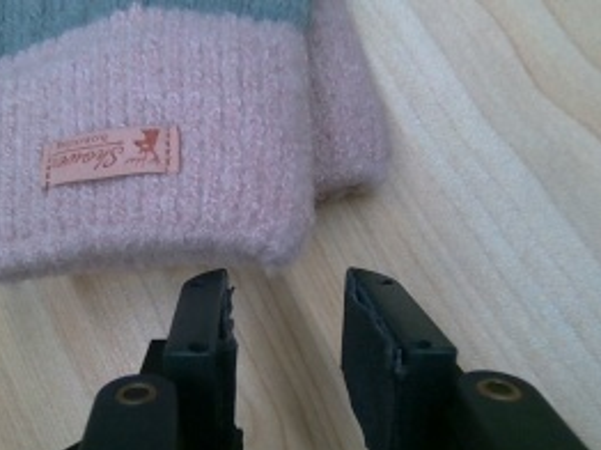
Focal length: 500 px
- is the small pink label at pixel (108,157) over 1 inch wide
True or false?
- False.
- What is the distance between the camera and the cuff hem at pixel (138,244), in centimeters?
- Approximately 10.8 centimeters.
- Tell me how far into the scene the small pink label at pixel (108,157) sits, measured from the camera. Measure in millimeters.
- Approximately 109 millimeters.
